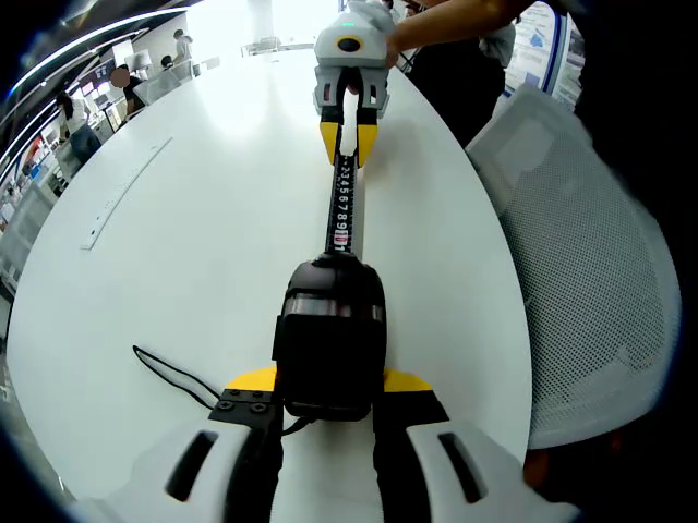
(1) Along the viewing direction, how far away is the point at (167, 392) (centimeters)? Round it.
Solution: Depth: 13 cm.
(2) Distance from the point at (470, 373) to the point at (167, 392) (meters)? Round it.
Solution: It's about 0.25 m.
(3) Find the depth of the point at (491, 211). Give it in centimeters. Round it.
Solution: Maybe 24 cm.
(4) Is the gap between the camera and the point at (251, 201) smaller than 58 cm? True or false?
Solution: true
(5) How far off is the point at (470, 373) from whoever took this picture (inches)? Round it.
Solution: Maybe 6 in.
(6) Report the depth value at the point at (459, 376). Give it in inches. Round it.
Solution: Roughly 6 in from the viewpoint.
